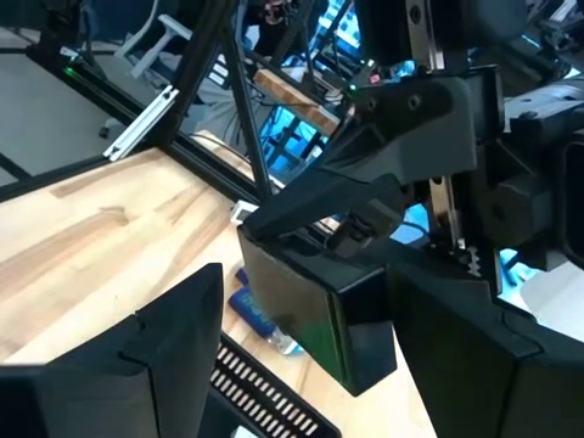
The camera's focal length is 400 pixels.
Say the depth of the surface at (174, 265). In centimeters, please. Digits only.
47.2
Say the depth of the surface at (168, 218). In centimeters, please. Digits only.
53.7
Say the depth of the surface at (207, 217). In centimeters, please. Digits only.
59.2
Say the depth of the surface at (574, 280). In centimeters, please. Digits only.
47.8
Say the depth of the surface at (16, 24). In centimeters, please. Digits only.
266.0
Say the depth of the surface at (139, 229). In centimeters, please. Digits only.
48.6
